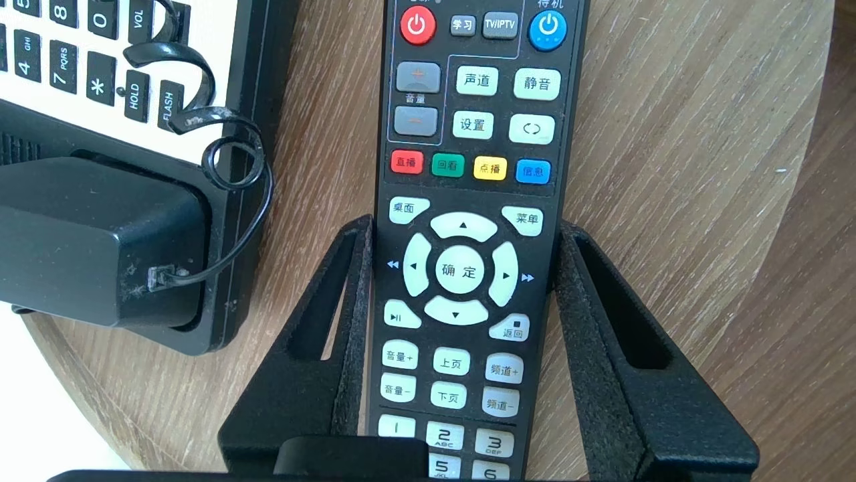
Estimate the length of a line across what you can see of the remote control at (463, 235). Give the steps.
Actual size ≈ 4.9 cm
Opposite edges: (376, 231), (556, 241)
Apparent size = √((556 - 376)² + (241 - 231)²) = 180 px
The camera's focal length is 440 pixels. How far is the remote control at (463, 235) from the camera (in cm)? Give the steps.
Depth = focal length · actual size / apparent size = 440 · 4.9 / 180 = 12.0 cm
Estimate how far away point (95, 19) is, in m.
0.136
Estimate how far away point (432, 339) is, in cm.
12.5
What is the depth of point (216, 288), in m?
0.152
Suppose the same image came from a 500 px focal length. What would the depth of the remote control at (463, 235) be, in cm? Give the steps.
Depth = focal length · actual size / apparent size = 500 · 4.9 / 180 = 13.6 cm
